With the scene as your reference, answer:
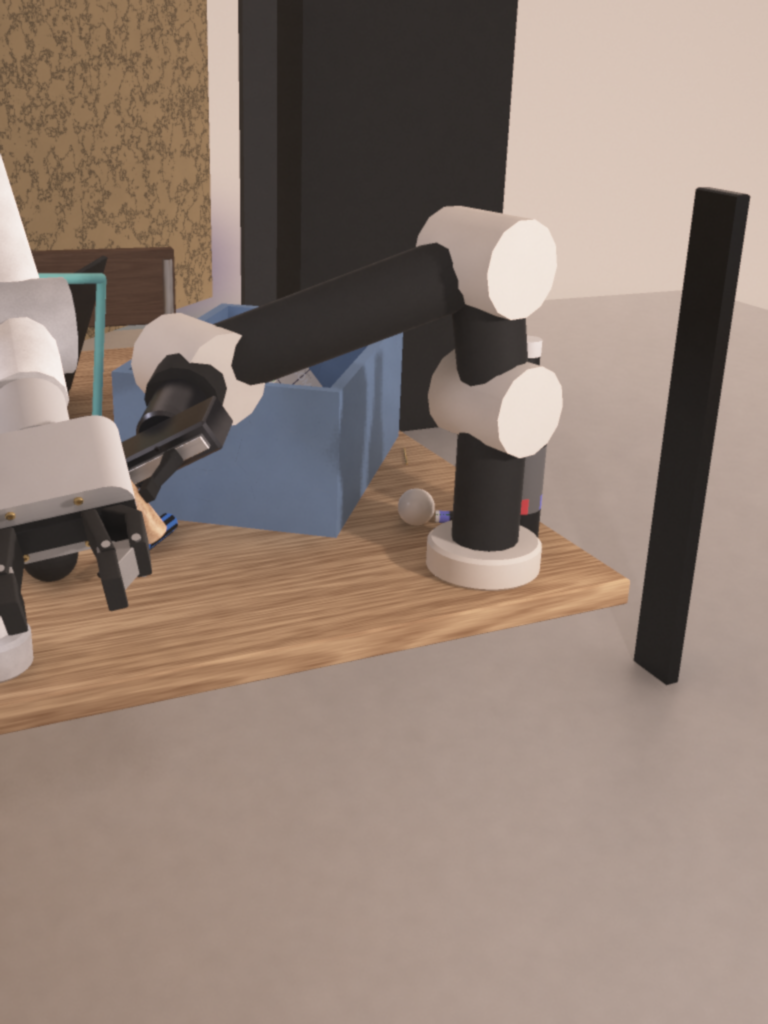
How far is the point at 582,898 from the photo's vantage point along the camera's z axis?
2.067m

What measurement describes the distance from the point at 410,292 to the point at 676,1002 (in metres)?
1.316

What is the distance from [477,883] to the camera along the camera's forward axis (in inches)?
82.44

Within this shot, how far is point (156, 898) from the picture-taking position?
2.028m

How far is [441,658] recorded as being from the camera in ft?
9.355

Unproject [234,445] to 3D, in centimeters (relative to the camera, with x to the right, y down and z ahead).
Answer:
(-16.6, -7.4, 130.0)

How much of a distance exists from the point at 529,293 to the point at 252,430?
1.183 ft

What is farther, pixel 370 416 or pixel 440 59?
pixel 440 59

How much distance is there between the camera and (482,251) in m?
1.056

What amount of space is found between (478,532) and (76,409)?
30.59 inches

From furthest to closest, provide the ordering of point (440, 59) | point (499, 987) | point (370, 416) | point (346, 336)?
point (440, 59), point (499, 987), point (370, 416), point (346, 336)

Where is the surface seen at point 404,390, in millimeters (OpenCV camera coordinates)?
(78, -460, 4421)

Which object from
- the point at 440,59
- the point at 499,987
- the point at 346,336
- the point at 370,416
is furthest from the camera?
the point at 440,59

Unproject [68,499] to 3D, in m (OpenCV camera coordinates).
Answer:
(-0.160, -0.006, 0.592)

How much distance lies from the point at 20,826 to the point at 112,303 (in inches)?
59.27

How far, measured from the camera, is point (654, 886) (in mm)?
2104

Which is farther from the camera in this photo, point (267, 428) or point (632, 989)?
point (632, 989)

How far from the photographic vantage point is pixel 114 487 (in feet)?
1.956

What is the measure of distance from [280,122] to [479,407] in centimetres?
319.3

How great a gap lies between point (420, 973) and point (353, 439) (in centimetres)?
99.1

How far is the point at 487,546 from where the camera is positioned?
1.208 metres

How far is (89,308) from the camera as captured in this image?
1.719 m

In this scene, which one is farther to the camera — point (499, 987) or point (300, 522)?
point (499, 987)
